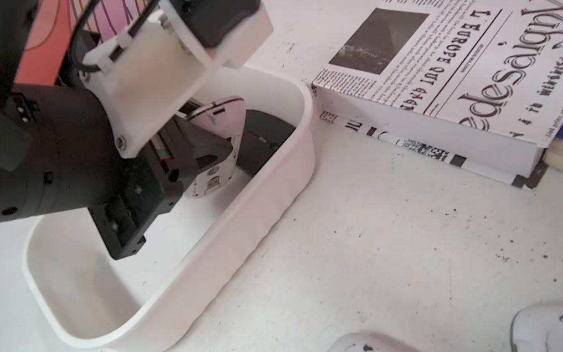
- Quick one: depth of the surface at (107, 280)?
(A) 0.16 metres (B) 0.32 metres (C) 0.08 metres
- (B)
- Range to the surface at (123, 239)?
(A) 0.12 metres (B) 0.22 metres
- (B)
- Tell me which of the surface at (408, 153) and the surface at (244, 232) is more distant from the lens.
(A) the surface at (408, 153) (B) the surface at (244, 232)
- (A)
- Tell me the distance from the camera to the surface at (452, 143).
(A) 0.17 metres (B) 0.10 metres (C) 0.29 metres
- (C)
